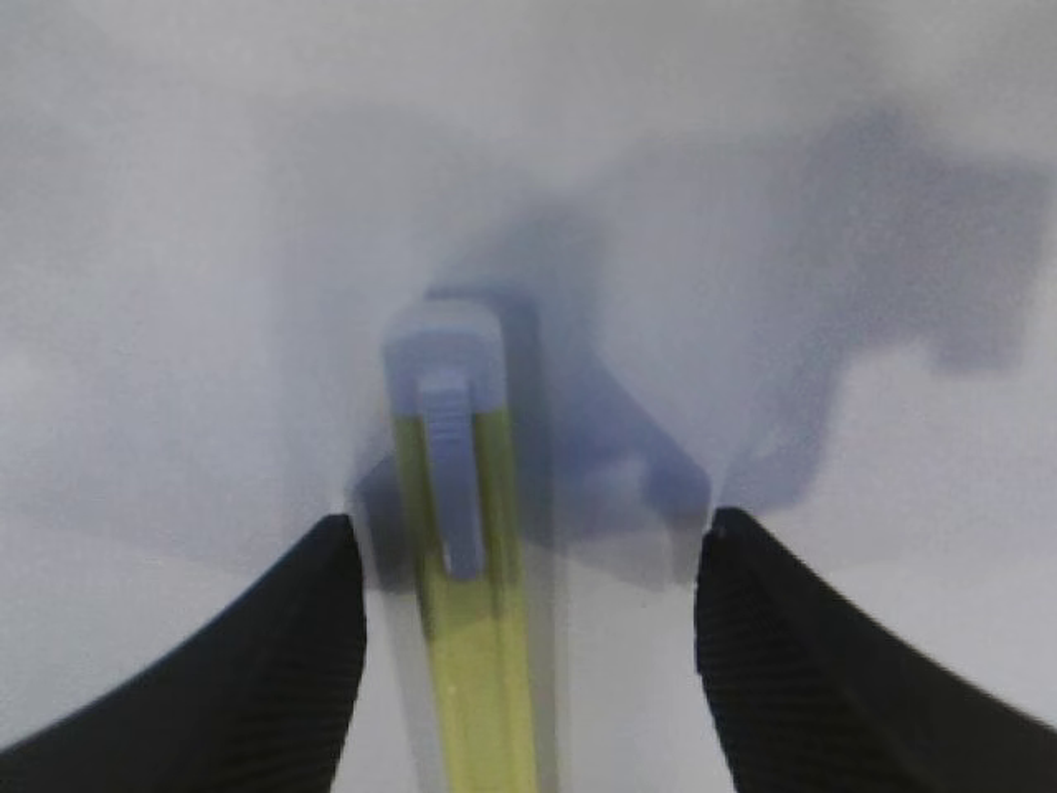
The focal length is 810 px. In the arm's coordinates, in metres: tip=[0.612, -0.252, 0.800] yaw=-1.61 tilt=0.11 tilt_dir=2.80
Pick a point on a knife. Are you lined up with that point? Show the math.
Knife: at (479, 661)
Where the gripper would land: (523, 534)
Gap right in the picture ≈ -0.006 m
Gap up in the picture ≈ -0.016 m
Picture right, in the arm's axes = (cos(yaw), sin(yaw)) = (cos(-1.61), sin(-1.61)) = (-0.039, -0.999)
Picture up, in the arm's axes = (-sin(yaw), cos(yaw)) = (0.999, -0.039)
Move = gap right × picture right + gap up × picture up = -0.006 × (-0.039, -0.999) + (-0.016) × (0.999, -0.039) = (-0.016, 0.007) m
Goal = tip + move = (0.612, -0.252) + (-0.016, 0.007) = (0.596, -0.245) m
Distance to move = √((-0.016)² + 0.007²) = 0.017 m
Lined up (within 0.02 m)? 0.017 < 0.02, so yes
